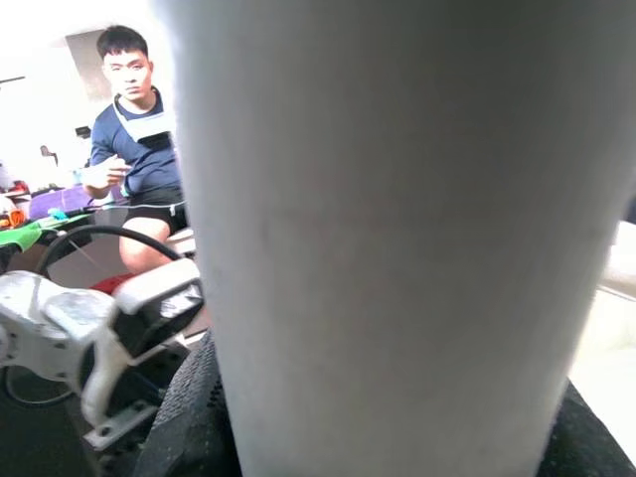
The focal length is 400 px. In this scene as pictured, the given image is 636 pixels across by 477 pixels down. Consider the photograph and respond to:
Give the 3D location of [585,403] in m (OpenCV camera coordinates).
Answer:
(0.044, 0.028, 0.067)

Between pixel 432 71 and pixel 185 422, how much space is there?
59 mm

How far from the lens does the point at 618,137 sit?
1.69 inches

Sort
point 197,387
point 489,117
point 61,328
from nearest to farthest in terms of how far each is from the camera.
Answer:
point 489,117, point 197,387, point 61,328

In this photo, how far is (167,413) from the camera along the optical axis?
0.063 meters

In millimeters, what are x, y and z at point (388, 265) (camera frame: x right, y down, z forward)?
(8, 4, 45)

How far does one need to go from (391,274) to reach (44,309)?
30.8 centimetres

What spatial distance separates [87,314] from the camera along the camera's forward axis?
0.257m

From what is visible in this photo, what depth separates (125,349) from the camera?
0.654 feet

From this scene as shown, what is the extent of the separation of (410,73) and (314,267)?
23 millimetres

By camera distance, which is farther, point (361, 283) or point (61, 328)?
point (61, 328)

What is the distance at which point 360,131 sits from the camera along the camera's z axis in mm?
41

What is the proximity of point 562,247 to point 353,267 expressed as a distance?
24 mm

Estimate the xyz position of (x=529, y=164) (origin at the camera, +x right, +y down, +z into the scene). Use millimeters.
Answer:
(22, -7, 42)

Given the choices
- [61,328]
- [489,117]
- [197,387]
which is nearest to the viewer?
[489,117]

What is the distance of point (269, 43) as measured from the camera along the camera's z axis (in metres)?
0.040

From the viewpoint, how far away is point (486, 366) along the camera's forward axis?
0.168 feet

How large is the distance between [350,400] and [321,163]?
3.2cm

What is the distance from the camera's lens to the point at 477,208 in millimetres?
42

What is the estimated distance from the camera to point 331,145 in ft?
0.138

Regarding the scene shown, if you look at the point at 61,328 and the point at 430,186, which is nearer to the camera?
the point at 430,186

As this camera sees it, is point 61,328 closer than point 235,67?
No
